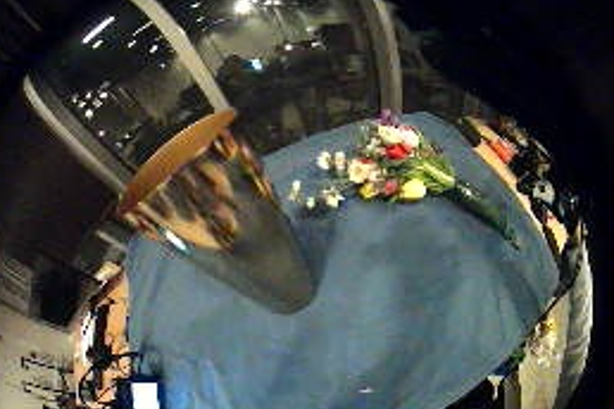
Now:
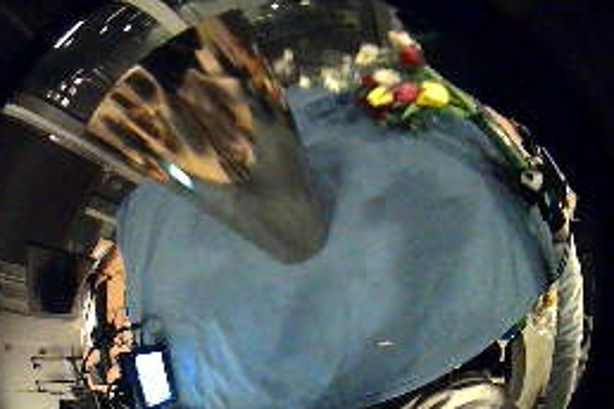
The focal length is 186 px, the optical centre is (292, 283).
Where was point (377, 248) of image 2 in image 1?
[362, 301]
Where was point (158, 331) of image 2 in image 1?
[155, 363]
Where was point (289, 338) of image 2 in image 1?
[278, 382]
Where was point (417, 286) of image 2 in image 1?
[399, 335]
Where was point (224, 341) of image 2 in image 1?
[218, 380]
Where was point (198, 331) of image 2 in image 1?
[193, 368]
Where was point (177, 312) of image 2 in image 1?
[175, 348]
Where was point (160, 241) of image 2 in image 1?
[166, 279]
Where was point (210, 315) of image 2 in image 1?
[206, 354]
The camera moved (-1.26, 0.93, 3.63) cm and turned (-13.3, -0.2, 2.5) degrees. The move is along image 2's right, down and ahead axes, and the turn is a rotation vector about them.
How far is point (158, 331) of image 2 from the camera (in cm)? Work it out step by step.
Match in image 1: (155, 363)
Lens distortion: too large to triangulate
Depth ≈ 40.5 cm
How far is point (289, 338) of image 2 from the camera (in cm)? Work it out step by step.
Match in image 1: (278, 382)
Lens distortion: too large to triangulate
Depth ≈ 30.9 cm
